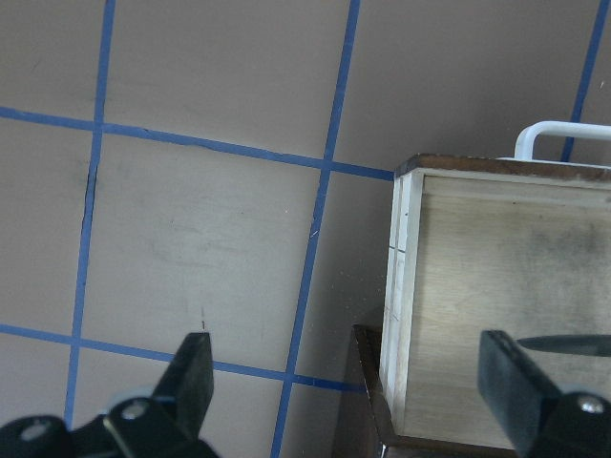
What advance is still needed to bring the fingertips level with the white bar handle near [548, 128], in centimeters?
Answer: 22.8
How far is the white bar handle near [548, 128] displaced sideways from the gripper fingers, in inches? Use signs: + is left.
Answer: -6.9
